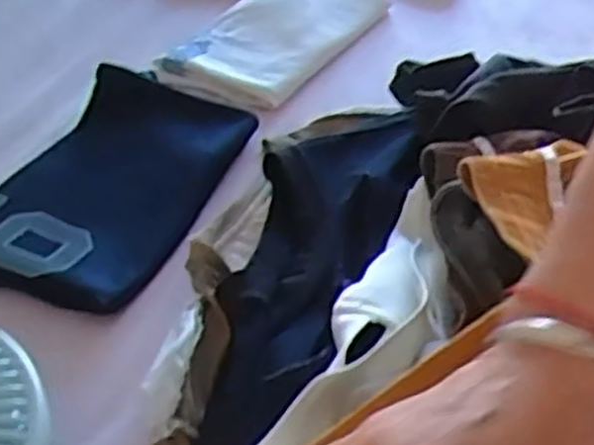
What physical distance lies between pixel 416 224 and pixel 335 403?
0.595 ft

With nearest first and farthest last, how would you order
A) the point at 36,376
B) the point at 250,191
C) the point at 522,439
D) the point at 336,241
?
the point at 522,439, the point at 36,376, the point at 336,241, the point at 250,191

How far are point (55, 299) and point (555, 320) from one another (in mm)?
345

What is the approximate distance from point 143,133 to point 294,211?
0.16 m

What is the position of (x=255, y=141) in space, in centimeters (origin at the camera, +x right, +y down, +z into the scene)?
(-3.5, -6.8, 65.3)

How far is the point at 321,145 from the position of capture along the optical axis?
0.61m

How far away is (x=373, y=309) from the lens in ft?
1.40

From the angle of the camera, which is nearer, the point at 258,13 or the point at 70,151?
the point at 70,151

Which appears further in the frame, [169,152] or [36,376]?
[169,152]

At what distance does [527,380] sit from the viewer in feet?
0.88

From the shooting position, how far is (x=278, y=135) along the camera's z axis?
0.66 meters

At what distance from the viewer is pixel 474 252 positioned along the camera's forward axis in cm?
44.2

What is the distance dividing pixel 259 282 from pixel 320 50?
35.7 cm

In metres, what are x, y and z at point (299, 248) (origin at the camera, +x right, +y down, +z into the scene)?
(0.002, 0.018, 0.538)

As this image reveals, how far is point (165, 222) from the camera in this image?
569 mm

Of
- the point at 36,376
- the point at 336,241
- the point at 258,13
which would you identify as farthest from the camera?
the point at 258,13

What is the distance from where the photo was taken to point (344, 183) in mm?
593

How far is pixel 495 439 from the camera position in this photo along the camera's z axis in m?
0.25

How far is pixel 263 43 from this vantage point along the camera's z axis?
2.476 ft

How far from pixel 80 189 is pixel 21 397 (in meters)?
0.23

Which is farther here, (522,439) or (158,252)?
(158,252)

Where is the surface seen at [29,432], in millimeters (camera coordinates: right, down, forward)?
(-131, 103, 377)

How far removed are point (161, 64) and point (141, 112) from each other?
0.11 metres
